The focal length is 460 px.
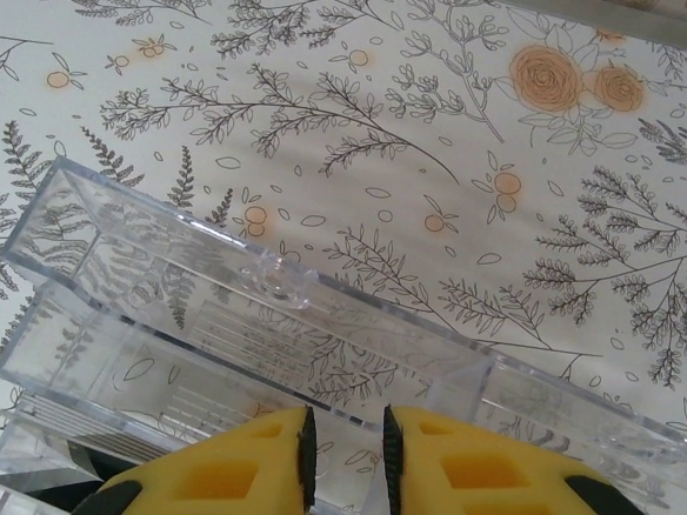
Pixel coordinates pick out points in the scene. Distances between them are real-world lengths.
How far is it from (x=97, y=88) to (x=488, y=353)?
20.6 centimetres

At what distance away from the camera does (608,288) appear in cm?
21.2

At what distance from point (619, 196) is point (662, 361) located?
0.080 m

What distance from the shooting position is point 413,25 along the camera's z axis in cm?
23.2

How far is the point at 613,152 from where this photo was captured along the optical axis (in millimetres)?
230

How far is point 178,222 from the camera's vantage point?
19.1 centimetres

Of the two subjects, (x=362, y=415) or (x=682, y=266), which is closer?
(x=362, y=415)

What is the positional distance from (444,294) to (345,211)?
0.057 m

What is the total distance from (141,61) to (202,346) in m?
0.132

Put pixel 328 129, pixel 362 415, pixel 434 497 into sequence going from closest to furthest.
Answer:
pixel 434 497 → pixel 362 415 → pixel 328 129

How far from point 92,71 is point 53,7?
0.038 m

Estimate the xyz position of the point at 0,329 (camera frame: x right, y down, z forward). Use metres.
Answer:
(-0.130, 0.028, 0.174)

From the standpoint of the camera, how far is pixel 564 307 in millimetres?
206

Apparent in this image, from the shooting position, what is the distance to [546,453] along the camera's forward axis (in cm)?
7.0

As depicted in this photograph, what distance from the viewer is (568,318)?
20.6 centimetres

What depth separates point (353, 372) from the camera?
18.6 centimetres

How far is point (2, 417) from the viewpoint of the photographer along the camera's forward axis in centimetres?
16.7

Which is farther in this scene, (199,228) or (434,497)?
(199,228)

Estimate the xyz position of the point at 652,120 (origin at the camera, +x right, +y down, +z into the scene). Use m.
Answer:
(0.163, -0.072, 0.238)

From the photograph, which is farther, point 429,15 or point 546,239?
point 429,15

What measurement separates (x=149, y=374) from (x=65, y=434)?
77mm

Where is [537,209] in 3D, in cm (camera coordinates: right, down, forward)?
(9.2, -2.3, 21.6)

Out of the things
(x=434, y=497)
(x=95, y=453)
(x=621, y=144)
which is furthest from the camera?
(x=621, y=144)
